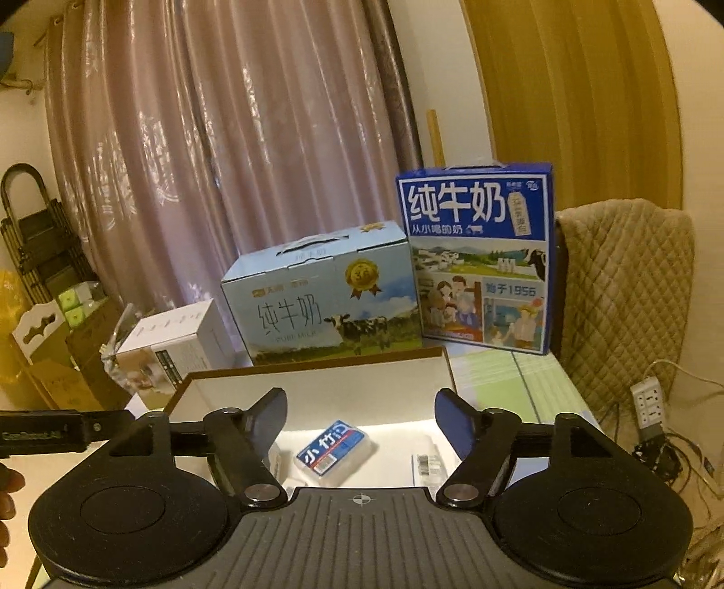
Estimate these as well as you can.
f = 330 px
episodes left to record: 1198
1. The spot at column 257, row 79 and the tissue pack at column 336, row 446: distance? Use a full sentence.
The spot at column 257, row 79 and the tissue pack at column 336, row 446 sit about 53.6 inches from each other.
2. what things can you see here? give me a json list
["black gripper", "open white box", "small white pack with a blue and red label", "light blue milk carton box", "dark blue milk carton box", "curtain", "quilted chair cover", "power strip", "folded step stool"]
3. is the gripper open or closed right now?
the gripper is open, with its two jaws spread apart.
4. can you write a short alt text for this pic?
black gripper facing an open box and milk cartons on a table
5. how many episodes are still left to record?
1198 episodes
6. Check whether the tissue pack at column 336, row 446 lies at a greater depth than the spot at column 414, row 234.
no
